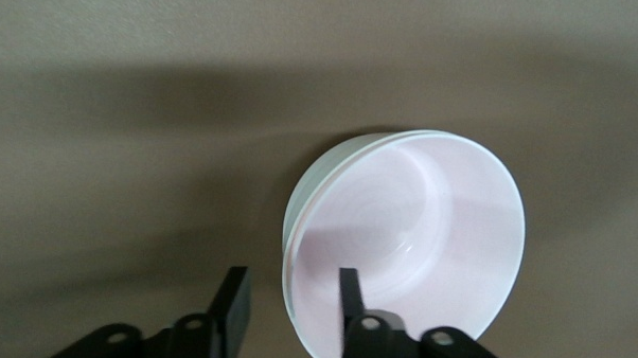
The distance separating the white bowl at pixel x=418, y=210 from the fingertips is 0.088 m.
